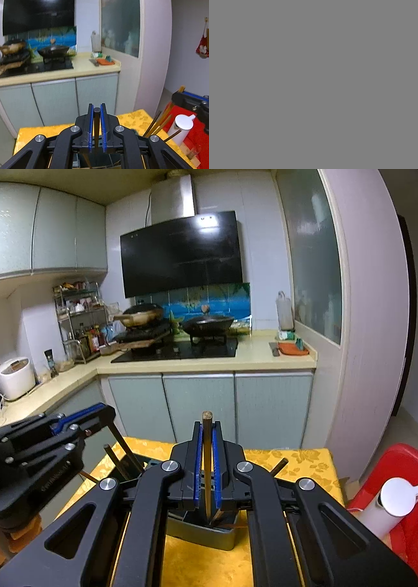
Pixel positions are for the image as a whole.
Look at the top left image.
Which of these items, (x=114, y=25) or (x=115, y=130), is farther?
(x=114, y=25)

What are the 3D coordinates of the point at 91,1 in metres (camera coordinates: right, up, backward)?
(-0.137, 1.025, -1.099)

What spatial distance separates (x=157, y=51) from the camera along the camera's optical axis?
717 mm

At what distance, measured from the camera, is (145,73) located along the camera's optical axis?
0.755 meters

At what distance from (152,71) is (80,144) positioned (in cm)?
81.2

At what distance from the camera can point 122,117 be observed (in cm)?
54.4

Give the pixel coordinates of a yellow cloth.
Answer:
[31, 135]

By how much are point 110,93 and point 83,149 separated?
0.994 meters

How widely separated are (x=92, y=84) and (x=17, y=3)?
3.906 feet

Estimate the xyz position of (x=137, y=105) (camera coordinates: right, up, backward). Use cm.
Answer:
(26.2, -16.9, -86.0)

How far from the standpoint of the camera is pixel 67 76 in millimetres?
829

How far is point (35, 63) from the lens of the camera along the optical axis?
971 millimetres

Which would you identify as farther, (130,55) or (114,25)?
(114,25)

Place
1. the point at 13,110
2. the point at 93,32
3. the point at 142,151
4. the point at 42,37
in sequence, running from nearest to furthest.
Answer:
the point at 142,151
the point at 13,110
the point at 42,37
the point at 93,32

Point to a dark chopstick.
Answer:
[96, 130]

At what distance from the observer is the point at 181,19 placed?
4.432 feet

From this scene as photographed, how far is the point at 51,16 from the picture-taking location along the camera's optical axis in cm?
91.1

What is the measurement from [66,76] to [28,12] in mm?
845

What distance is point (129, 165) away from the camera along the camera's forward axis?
49 mm
